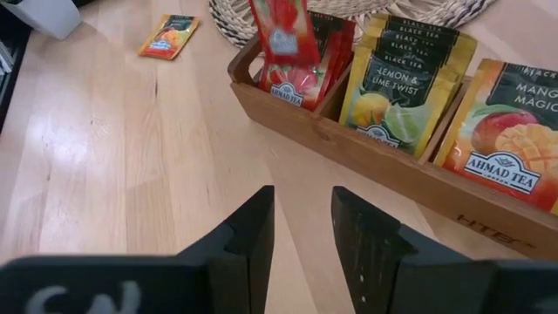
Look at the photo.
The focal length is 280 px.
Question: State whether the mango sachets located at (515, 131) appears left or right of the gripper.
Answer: right

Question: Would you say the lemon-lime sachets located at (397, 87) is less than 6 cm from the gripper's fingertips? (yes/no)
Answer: no

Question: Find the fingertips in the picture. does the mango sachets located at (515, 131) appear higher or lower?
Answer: higher

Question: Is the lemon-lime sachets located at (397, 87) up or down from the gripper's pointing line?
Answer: up

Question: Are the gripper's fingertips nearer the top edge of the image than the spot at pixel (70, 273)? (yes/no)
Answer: yes

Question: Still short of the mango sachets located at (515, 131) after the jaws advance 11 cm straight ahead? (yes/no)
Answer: no

